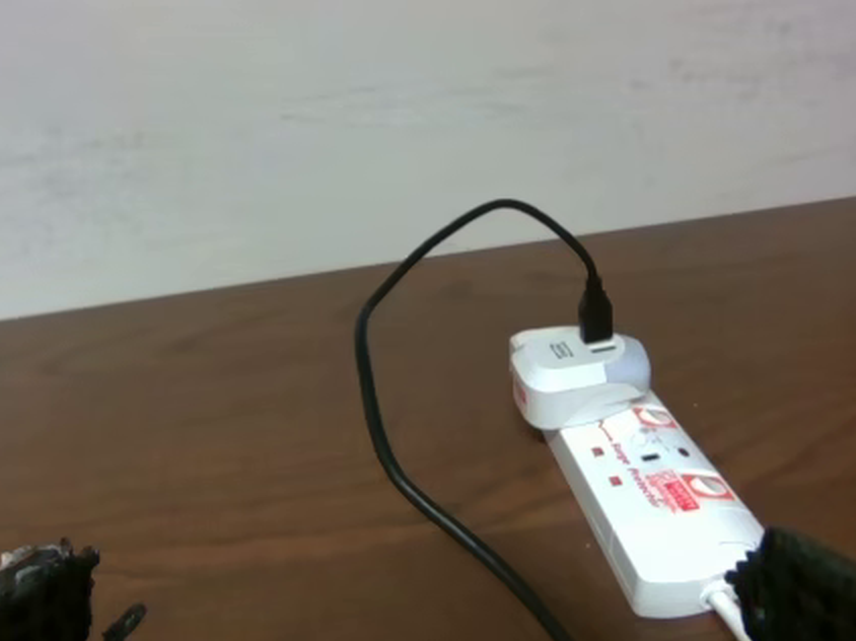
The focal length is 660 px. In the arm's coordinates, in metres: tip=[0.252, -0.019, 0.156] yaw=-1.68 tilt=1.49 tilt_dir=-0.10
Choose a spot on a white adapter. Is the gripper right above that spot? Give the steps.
White adapter: pixel (581, 380)
Spot straight below the gripper: below the image
Error right in the image ≈ 0.078 m
Error up in the image ≈ 0.225 m
Image right, in the arm's axes = (cos(yaw), sin(yaw)) = (cos(-1.68), sin(-1.68)) = (-0.109, -0.994)
Image up, in the arm's axes = (-sin(yaw), cos(yaw)) = (0.994, -0.109)
Move = error right × image right + error up × image up = 0.078 × (-0.109, -0.994) + 0.225 × (0.994, -0.109) = (0.215, -0.102) m
Goal = tip + move = (0.252, -0.019) + (0.215, -0.102) = (0.467, -0.121) m
Length of the move = √(0.215² + (-0.102)²) = 0.238 m
Lined up (within 0.02 m)? 0.238 ≥ 0.02, so no
